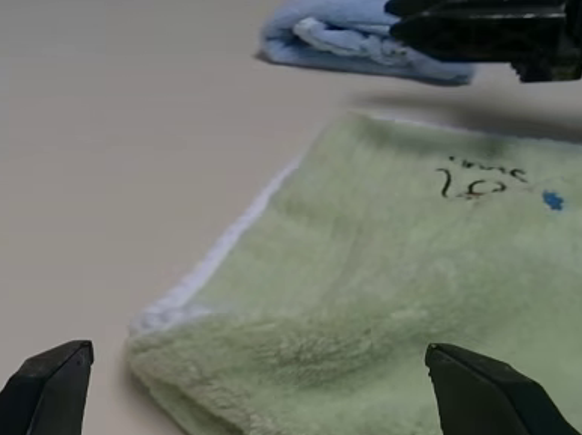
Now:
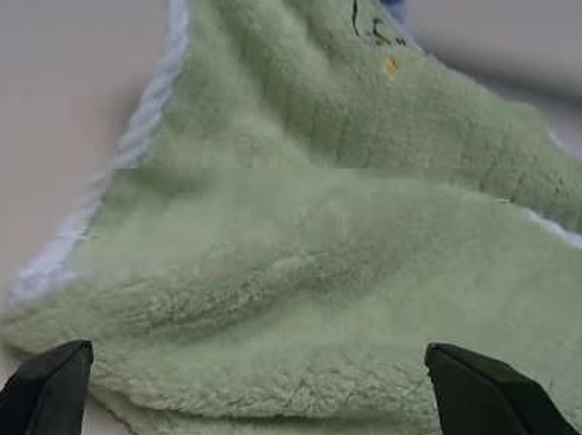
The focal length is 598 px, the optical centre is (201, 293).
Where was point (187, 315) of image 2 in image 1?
[313, 356]
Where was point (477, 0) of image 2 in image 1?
hidden
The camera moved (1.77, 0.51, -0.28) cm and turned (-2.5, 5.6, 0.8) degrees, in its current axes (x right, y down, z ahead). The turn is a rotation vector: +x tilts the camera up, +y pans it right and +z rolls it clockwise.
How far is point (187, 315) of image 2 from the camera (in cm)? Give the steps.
Same point in image 1: (313, 356)
Lens distortion: small
Without the rotation = (313, 356) rotated by (2.5, -5.6, -0.8) degrees = (254, 328)
Parallax in x = 254 - 187 = 67 px
Pixels from centre = 254 - 201 = 53 px
Depth = (focal length * move right - pixels from centre * move ahead) / parallax = (598 * 1.77 - 53 * (-0.28)) / 67 = (1058.46 - (-14.84)) / 67 = 1073.3 / 67 = 16.0 cm
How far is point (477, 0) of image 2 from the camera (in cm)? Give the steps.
Same point in image 1: hidden, so can't triangulate
Estimated depth: about 52.7 cm
